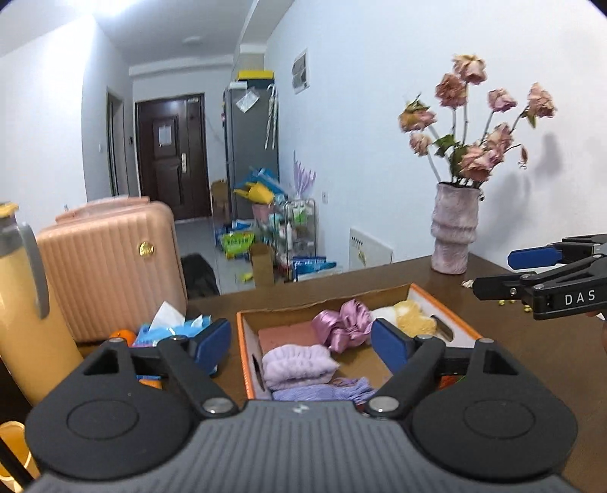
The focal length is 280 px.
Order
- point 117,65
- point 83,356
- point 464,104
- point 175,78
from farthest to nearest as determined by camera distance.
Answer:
1. point 175,78
2. point 117,65
3. point 464,104
4. point 83,356

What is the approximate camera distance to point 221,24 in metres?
2.449

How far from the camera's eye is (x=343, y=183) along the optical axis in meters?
1.723

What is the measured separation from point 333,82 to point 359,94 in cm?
34.7

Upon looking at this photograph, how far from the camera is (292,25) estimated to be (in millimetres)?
2006

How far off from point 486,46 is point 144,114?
4697mm

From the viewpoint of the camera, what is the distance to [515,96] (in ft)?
1.828

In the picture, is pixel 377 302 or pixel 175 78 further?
pixel 175 78

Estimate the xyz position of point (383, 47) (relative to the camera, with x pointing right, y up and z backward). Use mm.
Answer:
(387, 984, -1057)

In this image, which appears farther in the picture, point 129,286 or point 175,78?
point 175,78

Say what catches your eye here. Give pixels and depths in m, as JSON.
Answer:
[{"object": "tissue pack", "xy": [171, 326], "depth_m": 0.396}, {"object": "lilac towel roll", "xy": [298, 364], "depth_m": 0.365}, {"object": "purple knit cloth", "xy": [326, 391], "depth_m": 0.325}, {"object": "pink slab", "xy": [288, 334], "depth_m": 0.452}, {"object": "orange-rimmed cardboard box", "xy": [245, 353], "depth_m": 0.351}, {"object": "pink satin scrunchie", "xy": [343, 322], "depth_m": 0.421}]

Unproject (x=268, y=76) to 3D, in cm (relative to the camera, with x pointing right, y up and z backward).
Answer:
(-38.1, 197.8, -271.7)

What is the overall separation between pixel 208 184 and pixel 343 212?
3.322 m

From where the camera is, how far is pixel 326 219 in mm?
2042

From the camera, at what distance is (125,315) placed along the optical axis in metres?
0.438

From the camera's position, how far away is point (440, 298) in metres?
0.601

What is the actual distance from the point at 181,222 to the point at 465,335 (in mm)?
4672

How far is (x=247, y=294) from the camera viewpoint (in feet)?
2.136
